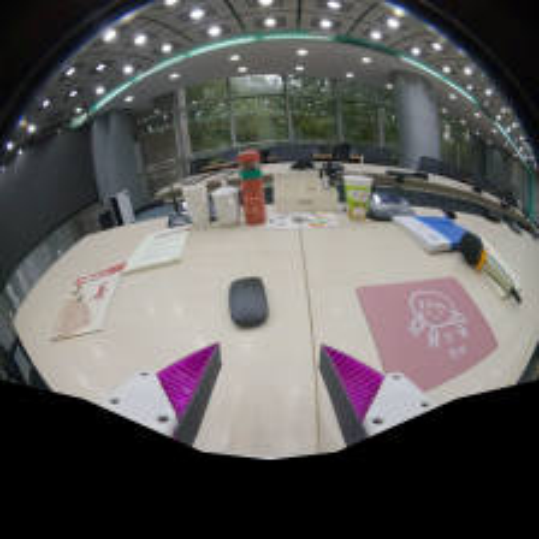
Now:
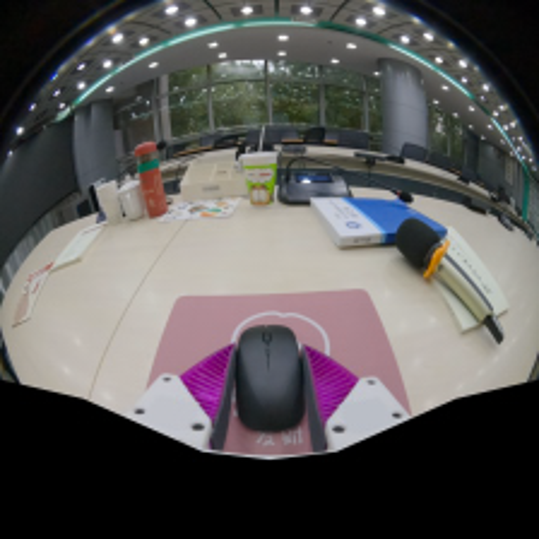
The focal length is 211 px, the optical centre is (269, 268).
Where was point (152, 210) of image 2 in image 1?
[254, 217]
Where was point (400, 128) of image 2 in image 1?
[416, 142]
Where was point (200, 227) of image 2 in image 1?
[320, 235]
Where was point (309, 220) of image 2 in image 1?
[397, 232]
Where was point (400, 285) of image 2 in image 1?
[467, 274]
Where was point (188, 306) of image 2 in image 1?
[369, 293]
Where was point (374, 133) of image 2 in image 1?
[392, 147]
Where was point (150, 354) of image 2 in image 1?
[364, 330]
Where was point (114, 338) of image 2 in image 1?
[314, 327]
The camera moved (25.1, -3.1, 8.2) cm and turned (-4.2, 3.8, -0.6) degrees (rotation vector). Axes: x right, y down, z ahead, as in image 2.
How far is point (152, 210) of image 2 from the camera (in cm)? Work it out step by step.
In image 1: (254, 217)
Lens distortion: too large to triangulate
Estimated depth ≈ 51.7 cm
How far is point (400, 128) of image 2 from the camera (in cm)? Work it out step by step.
In image 1: (416, 142)
Lens distortion: too large to triangulate
Estimated depth ≈ 262.8 cm
